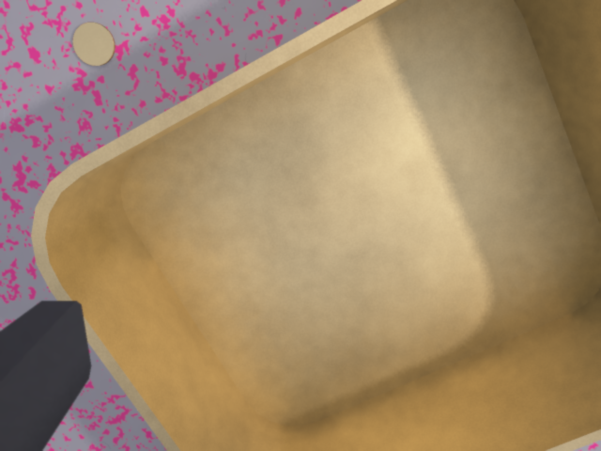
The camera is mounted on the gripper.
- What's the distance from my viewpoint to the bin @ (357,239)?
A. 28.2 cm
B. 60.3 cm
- A
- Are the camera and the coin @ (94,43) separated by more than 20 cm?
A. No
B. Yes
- B
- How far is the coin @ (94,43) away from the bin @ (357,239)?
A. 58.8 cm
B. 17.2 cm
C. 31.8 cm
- B
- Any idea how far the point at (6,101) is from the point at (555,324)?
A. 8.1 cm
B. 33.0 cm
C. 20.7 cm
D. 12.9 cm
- B
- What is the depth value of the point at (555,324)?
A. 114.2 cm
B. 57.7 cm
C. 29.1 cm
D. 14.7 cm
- C
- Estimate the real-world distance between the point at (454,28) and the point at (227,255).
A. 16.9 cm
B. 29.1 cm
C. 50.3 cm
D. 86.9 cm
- A
